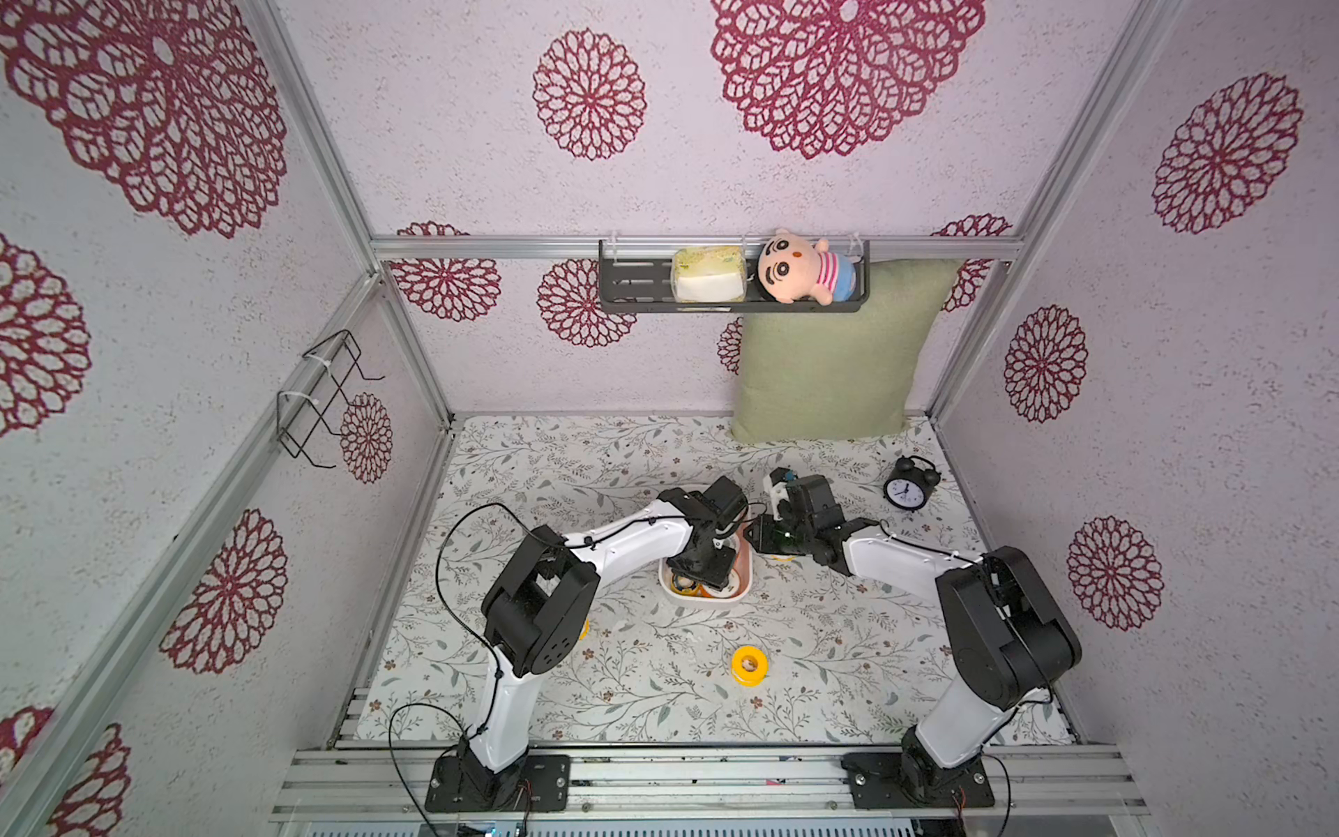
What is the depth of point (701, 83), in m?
0.775
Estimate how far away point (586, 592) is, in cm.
51.2
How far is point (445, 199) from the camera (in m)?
0.900
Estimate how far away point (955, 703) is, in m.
0.581
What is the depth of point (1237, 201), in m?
0.619
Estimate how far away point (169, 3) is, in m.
0.584
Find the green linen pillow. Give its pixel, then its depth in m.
(800, 374), 1.035 m
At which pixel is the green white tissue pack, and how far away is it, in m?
(702, 275), 0.913 m
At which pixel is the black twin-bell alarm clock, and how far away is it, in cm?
(907, 485), 103.3 cm
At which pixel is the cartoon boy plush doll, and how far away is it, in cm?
(793, 268), 86.1 cm
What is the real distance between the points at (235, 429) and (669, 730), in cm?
73.9
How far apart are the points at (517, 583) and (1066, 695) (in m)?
0.946
